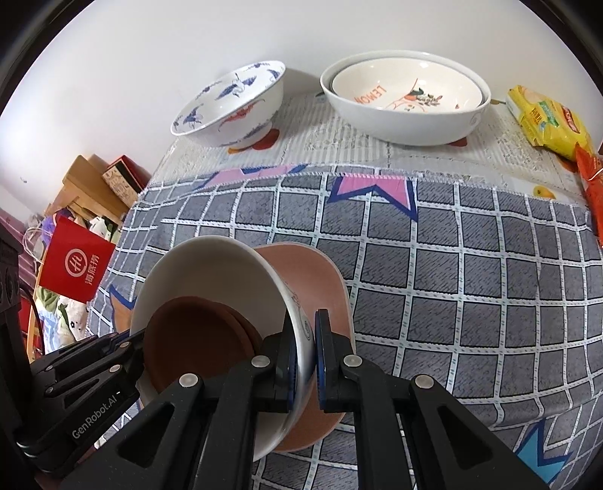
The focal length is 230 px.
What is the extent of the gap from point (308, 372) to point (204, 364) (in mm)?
72

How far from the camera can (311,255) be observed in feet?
0.491

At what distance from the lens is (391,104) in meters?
0.236

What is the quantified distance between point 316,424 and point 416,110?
32.3cm

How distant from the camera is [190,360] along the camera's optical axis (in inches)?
4.59

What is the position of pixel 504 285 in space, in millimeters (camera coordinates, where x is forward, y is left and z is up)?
(136, -160, -23)

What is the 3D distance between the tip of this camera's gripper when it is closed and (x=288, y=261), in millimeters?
43

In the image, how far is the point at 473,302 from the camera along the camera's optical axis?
14.0 centimetres

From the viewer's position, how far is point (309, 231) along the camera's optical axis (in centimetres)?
20.7

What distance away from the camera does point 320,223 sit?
205 mm

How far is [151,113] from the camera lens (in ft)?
1.214

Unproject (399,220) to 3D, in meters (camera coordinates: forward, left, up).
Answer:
(0.185, -0.079, 0.031)

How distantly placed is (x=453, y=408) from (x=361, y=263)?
0.138 m

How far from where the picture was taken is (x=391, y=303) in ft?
0.533

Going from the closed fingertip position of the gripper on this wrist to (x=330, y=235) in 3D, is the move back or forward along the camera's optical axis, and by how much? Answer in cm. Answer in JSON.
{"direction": "forward", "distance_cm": 7.0}

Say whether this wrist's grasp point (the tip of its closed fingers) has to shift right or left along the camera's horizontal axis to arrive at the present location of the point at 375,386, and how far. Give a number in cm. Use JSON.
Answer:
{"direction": "right", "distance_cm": 2.1}

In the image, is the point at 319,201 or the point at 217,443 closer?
the point at 217,443

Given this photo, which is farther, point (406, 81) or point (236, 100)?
point (236, 100)

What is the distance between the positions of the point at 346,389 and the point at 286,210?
17.2 cm

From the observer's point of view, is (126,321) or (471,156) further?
(126,321)

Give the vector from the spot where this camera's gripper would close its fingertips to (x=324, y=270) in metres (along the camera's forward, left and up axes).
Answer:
(0.015, -0.010, 0.028)

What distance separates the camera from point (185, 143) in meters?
0.372

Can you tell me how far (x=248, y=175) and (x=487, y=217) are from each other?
247 mm

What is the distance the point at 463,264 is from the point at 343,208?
0.115 m

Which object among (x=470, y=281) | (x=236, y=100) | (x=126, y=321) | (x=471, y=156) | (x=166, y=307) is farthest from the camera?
(x=236, y=100)

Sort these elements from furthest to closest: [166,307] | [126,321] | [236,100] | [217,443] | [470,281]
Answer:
[236,100] → [126,321] → [470,281] → [166,307] → [217,443]

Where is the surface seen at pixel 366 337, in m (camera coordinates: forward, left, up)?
(0.157, -0.044, -0.058)
